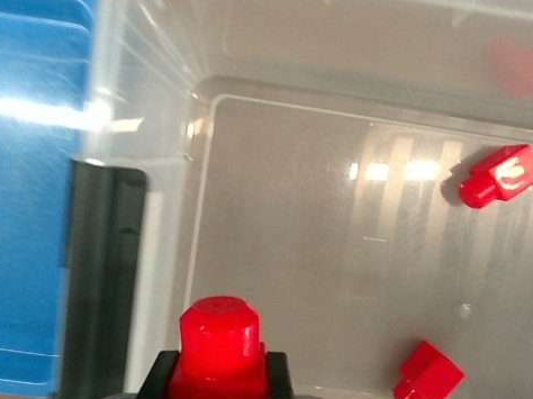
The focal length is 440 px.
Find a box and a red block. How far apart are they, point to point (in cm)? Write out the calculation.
Box: at (304, 107), depth ≈ 35.7 cm
Red block: at (218, 382), depth ≈ 13.8 cm
Gap across the image ≈ 15.9 cm
Depth gap = 35.7 − 13.8 = 21.9 cm
Distance = √(gap across the image² + depth gap²) = √(15.9² + 21.9²) = 27.1 cm
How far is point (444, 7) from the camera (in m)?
0.190
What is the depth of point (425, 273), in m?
0.381
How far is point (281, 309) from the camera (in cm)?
38.2
